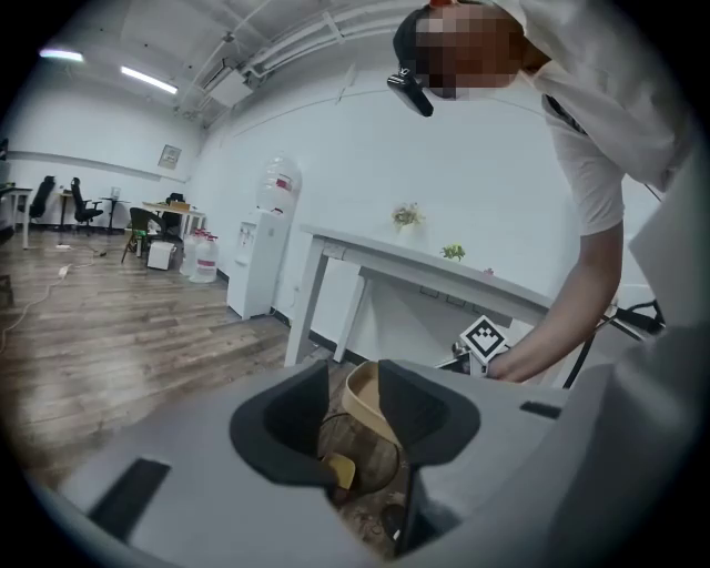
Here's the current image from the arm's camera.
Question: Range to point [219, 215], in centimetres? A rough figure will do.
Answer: 191 centimeters

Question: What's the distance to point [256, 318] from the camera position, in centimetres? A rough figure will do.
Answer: 127 centimeters

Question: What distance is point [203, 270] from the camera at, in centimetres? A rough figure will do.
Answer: 148 centimeters

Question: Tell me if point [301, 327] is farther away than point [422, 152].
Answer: no

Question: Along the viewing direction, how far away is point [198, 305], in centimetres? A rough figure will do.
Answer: 109 centimeters

